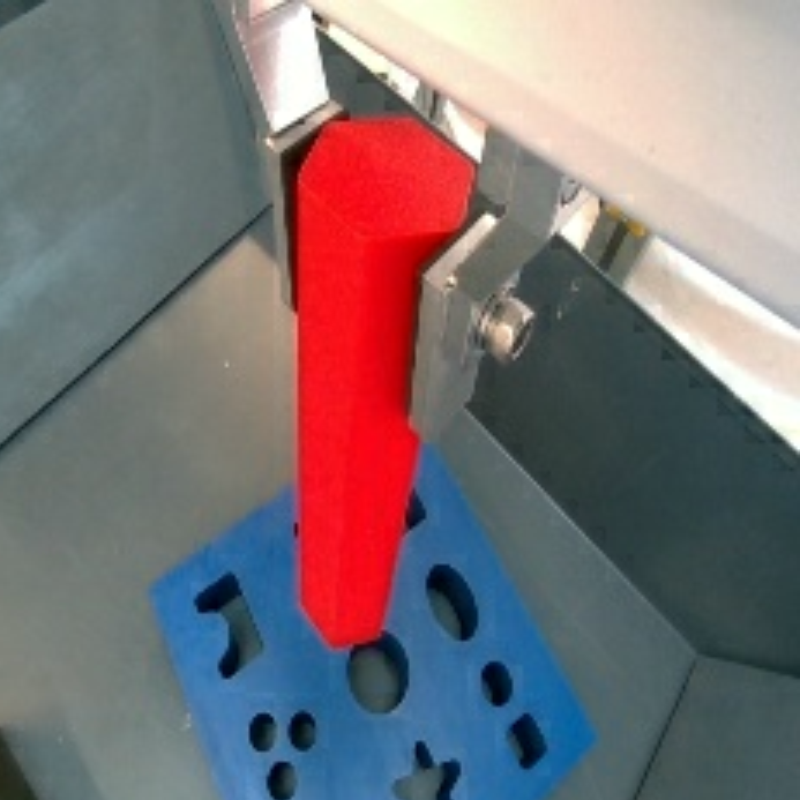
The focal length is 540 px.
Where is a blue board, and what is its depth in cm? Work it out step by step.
Position in the image: (424, 746)
Endpoints: (206, 748), (534, 628)
Size in the image = √((534 - 206)² + (748 - 628)²) = 349 px
Physical size ≈ 23.5 cm
Depth = focal length · physical size / size in the image = 540 · 23.5 / 349 = 36.4 cm
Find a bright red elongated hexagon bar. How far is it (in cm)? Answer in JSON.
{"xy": [375, 199], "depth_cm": 12.0}
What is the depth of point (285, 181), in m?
0.130
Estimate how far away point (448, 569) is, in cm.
40.7
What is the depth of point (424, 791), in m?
0.391
